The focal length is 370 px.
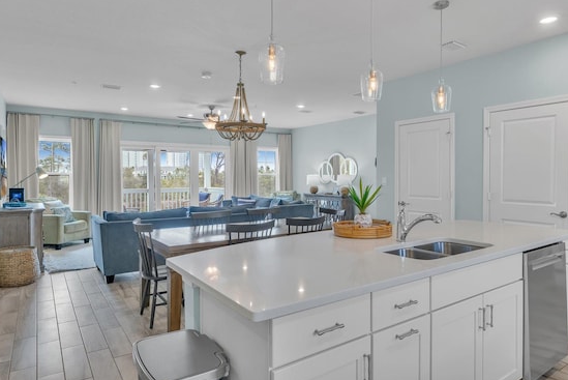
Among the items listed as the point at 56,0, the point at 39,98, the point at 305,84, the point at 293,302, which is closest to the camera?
the point at 293,302

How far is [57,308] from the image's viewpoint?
375 centimetres

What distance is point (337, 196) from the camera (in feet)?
26.4

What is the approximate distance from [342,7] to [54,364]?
335cm

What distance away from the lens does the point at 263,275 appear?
4.99 ft

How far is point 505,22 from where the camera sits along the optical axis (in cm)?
313

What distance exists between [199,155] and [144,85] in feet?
12.1

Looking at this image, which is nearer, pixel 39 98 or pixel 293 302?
pixel 293 302

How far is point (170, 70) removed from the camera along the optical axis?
4705 mm

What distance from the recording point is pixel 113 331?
3151 mm

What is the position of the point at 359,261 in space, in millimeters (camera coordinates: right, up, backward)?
(362, -340, -1759)

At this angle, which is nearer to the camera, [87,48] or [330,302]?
[330,302]

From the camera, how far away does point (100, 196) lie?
7.83 metres

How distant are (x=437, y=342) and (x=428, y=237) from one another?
842 millimetres

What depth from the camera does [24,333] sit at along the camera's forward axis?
3154 millimetres

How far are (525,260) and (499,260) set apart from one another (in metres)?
0.28

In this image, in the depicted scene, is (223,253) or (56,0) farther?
(56,0)

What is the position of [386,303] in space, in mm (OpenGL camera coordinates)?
(411, -455, -1475)

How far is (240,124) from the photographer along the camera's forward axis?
13.7 feet

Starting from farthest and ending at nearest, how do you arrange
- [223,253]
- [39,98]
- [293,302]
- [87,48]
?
[39,98] → [87,48] → [223,253] → [293,302]

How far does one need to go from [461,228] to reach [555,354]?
968 millimetres

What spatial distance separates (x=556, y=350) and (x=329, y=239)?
1621mm

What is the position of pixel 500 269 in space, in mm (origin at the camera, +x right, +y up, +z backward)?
(1180, -434, -1980)
